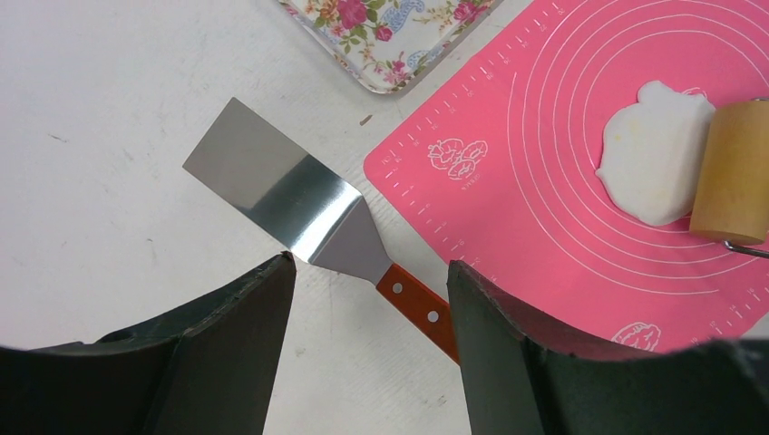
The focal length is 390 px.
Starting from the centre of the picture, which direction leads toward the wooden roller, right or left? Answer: Right.
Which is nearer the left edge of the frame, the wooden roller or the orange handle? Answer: The orange handle.
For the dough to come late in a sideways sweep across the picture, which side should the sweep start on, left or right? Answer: Left.
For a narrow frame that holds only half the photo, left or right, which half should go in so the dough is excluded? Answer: Left.
